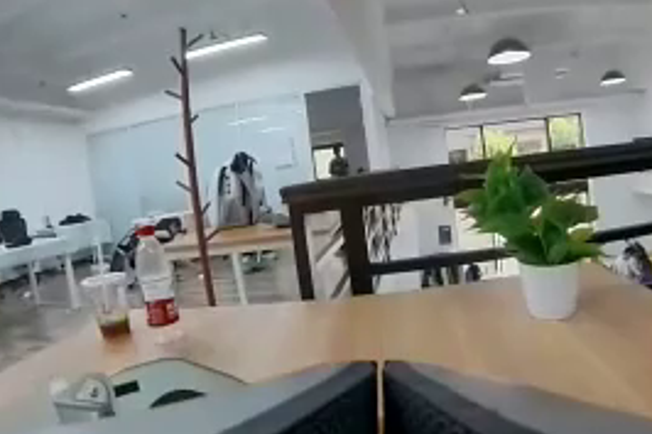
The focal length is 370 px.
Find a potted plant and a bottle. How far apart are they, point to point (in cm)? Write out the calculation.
Potted plant: at (542, 226), depth ~ 54.0 cm
Bottle: at (155, 275), depth ~ 61.7 cm
Offset across the image ~ 67.3 cm
Depth offset = 61.7 - 54.0 = 7.7 cm
Total distance = sqrt(offset across the image**2 + depth offset**2) = sqrt(67.3**2 + 7.7**2) = 67.7 cm
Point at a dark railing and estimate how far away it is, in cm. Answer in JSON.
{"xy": [346, 197], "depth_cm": 94.1}
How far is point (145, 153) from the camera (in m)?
5.838
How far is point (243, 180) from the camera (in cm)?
236.7
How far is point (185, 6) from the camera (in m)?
4.642
